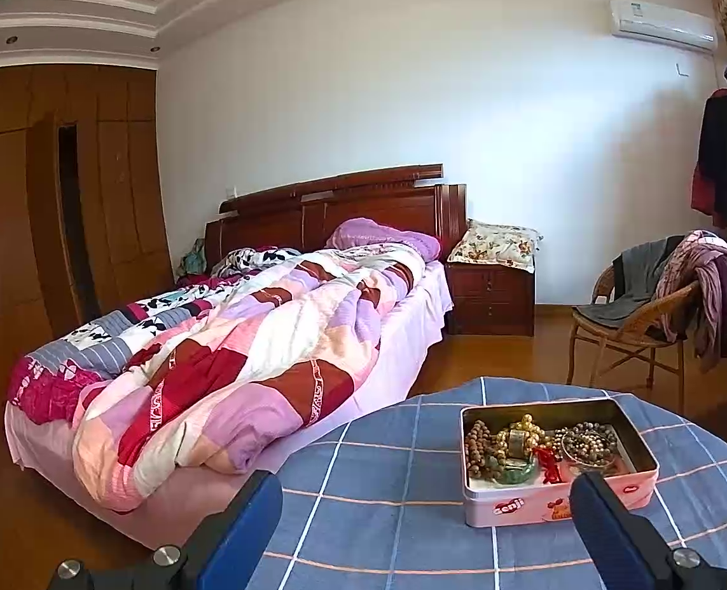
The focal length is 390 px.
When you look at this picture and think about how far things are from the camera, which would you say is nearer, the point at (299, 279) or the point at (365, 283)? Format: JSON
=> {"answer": "point at (365, 283)"}
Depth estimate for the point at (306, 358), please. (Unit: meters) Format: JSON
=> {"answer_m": 0.93}
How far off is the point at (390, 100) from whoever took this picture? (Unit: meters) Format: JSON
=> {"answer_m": 2.47}
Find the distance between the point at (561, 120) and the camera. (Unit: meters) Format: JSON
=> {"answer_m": 2.13}
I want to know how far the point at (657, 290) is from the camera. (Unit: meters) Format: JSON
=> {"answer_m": 1.06}
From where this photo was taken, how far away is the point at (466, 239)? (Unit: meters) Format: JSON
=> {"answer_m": 2.29}
